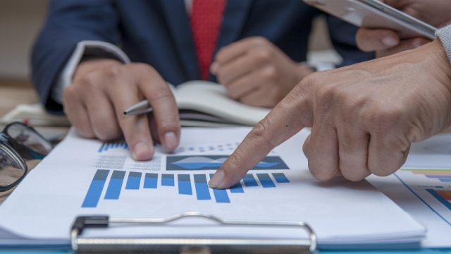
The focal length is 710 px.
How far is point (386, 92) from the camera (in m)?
0.46
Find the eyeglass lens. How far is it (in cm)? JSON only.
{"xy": [29, 138], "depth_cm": 59.5}
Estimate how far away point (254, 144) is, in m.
0.50
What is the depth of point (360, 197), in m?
0.47
